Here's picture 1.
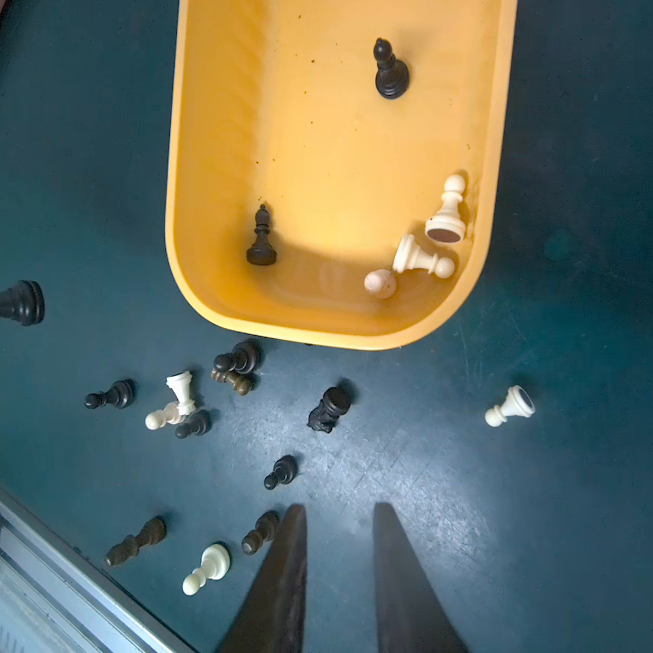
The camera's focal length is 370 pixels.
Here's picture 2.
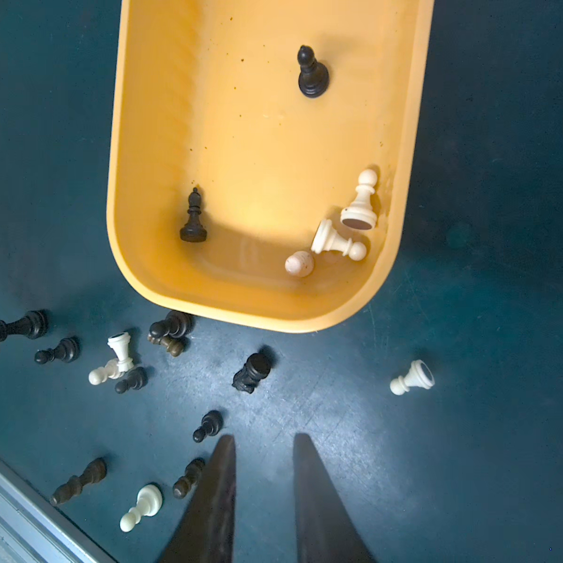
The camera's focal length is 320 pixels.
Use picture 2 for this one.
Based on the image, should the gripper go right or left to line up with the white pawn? Left.
